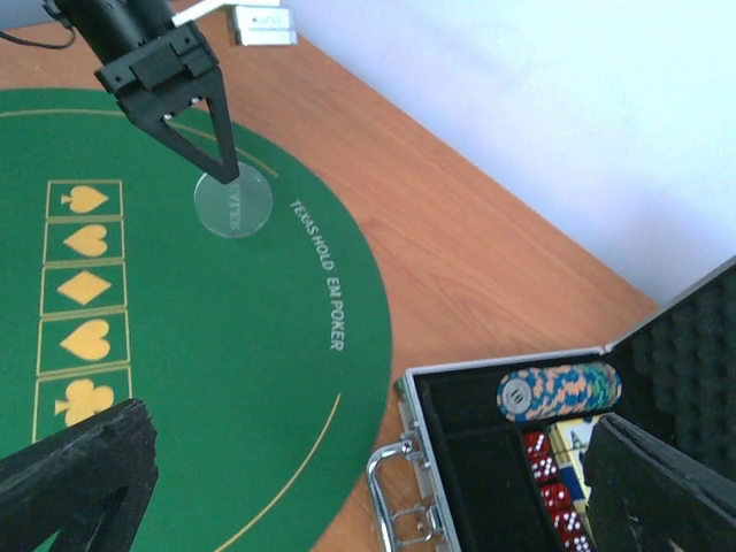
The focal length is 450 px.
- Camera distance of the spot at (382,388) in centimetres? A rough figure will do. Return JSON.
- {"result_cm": 36}
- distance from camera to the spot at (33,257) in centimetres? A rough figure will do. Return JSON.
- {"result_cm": 34}
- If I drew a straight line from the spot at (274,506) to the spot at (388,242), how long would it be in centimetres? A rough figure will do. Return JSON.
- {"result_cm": 26}
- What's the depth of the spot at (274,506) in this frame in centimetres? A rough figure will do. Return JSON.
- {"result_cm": 29}
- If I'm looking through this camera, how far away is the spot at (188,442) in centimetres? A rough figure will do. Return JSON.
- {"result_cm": 30}
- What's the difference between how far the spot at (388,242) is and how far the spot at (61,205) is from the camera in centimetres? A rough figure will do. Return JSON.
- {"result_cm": 9}
